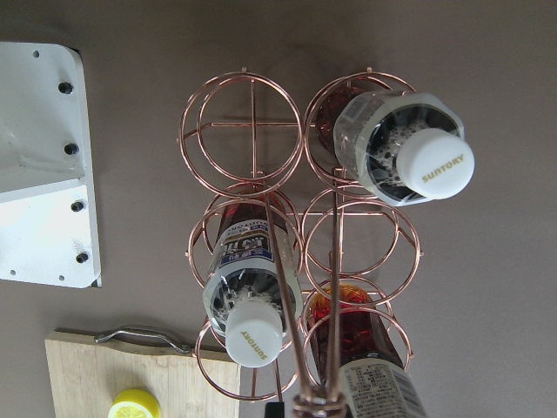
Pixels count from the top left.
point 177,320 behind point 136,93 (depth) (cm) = 7.7
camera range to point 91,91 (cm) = 40.6
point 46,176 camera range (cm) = 40.2
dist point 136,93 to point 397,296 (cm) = 34.3
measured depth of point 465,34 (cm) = 35.5
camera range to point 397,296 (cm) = 43.9
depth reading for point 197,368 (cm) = 48.4
